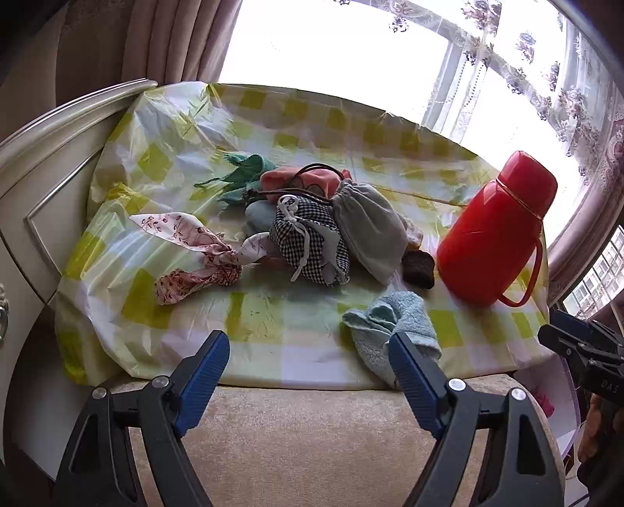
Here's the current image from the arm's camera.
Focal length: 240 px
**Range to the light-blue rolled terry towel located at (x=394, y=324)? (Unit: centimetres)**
20.2

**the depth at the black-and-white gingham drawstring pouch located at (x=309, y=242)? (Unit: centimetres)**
24.2

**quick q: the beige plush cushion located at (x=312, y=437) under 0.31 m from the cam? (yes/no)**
Yes

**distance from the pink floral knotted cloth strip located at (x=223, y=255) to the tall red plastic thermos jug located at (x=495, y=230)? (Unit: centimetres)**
32.6

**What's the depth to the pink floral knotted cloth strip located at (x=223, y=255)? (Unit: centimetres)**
23.0

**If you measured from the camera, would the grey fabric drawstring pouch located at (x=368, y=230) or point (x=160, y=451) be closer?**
point (x=160, y=451)

